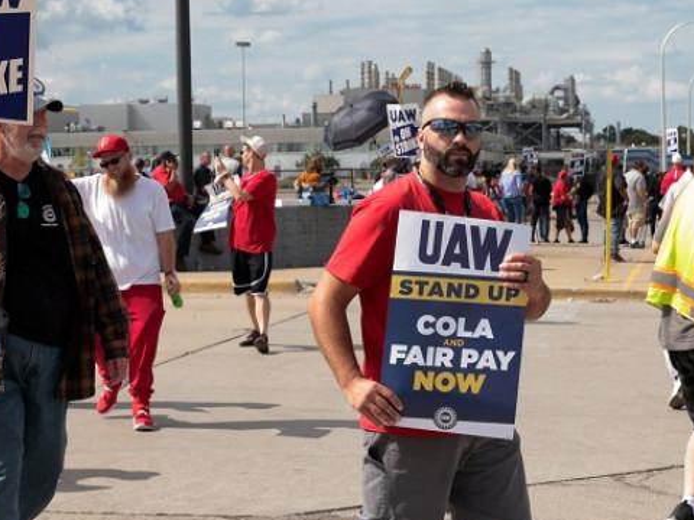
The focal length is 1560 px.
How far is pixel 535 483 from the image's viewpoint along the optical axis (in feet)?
27.1

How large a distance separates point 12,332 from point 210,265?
18.9m

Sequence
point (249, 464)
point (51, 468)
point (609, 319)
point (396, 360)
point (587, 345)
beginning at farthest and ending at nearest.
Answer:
point (609, 319) → point (587, 345) → point (249, 464) → point (51, 468) → point (396, 360)

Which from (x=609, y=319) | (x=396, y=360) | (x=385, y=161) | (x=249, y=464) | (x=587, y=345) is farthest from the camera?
(x=609, y=319)

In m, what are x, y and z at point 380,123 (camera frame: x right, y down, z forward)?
(0.68, -2.74, 31.11)

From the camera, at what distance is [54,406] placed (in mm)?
5585

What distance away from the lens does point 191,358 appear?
45.6 feet

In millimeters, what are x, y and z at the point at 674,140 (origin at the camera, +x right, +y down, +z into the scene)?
(5596, -2043, 26564)

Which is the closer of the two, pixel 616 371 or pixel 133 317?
pixel 133 317

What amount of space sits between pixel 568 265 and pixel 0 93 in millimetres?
20941

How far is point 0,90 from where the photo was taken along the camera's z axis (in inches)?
230

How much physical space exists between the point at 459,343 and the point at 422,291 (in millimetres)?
190

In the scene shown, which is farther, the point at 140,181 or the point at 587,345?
the point at 587,345

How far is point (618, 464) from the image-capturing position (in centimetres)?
882

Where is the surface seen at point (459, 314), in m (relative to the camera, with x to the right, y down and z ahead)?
(0.33, 0.16, 4.57)

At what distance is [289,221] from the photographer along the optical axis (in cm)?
2511

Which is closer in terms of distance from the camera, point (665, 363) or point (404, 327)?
point (404, 327)

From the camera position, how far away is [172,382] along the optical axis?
12.4 m

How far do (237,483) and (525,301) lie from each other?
12.9 ft

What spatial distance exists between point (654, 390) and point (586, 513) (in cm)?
448

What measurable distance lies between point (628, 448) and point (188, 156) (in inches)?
529

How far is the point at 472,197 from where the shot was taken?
4676 mm

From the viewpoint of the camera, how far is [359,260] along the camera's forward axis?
4542mm
